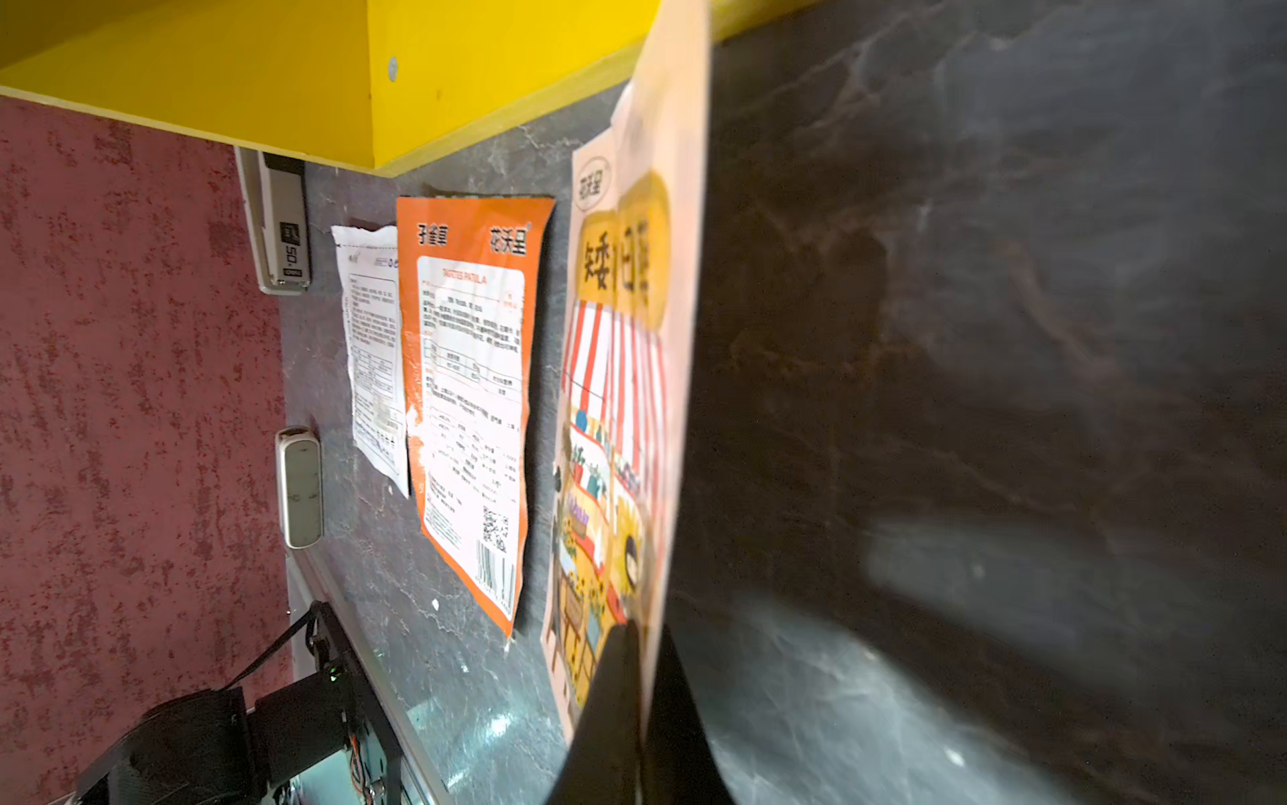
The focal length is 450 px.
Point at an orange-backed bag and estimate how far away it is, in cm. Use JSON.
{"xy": [466, 241], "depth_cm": 19.0}
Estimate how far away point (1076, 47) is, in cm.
6.7
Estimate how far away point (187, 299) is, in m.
0.493
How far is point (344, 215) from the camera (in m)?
0.314
